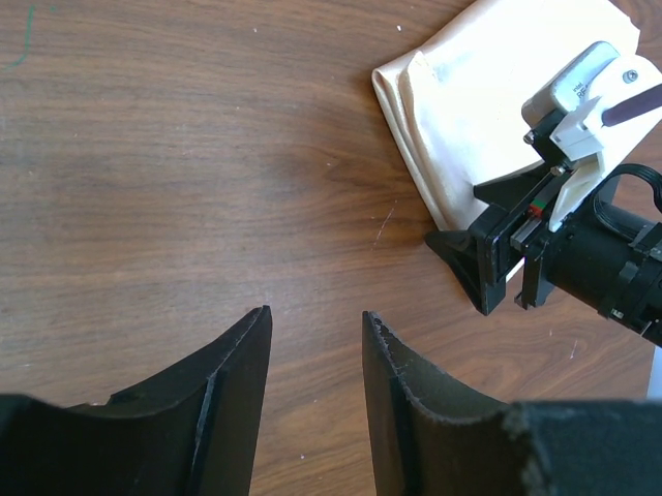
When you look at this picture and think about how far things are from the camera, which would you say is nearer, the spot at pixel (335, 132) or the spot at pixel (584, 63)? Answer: spot at pixel (584, 63)
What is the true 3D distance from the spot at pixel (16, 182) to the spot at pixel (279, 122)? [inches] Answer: 5.8
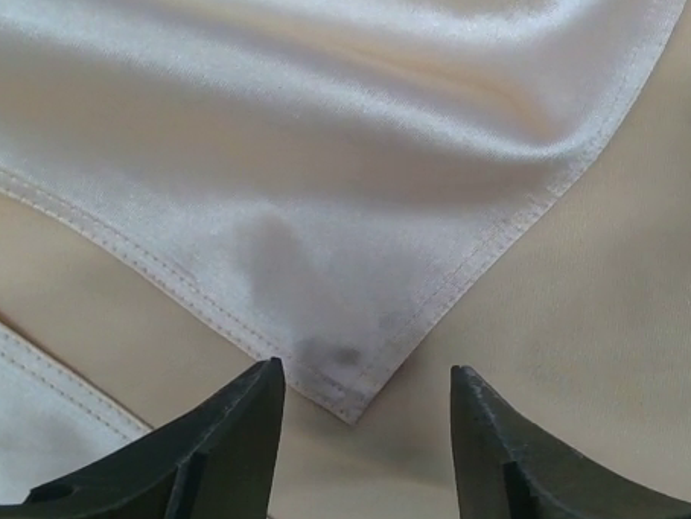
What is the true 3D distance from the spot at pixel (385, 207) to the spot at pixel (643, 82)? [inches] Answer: 3.1
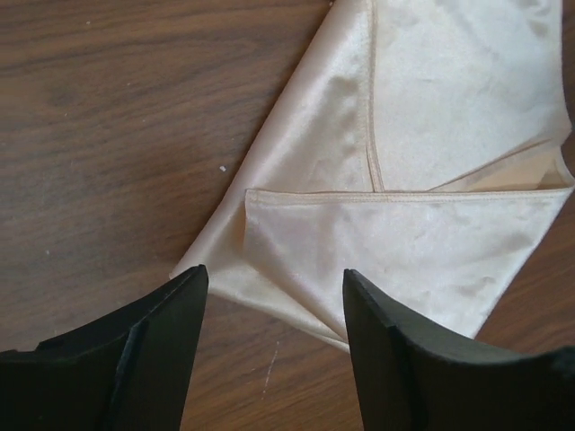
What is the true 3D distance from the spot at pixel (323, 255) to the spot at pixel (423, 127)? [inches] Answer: 4.8
